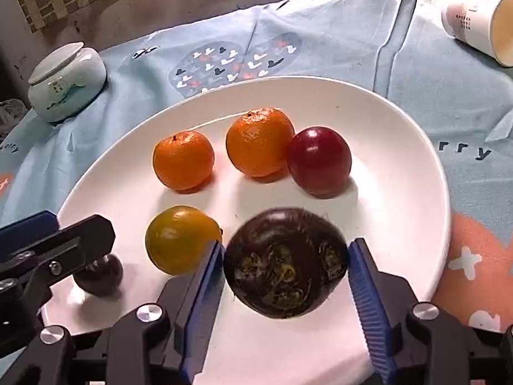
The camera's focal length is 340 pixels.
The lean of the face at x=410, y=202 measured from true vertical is 46 deg.
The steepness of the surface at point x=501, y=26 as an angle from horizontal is 83 deg.
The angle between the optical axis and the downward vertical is 45 deg.
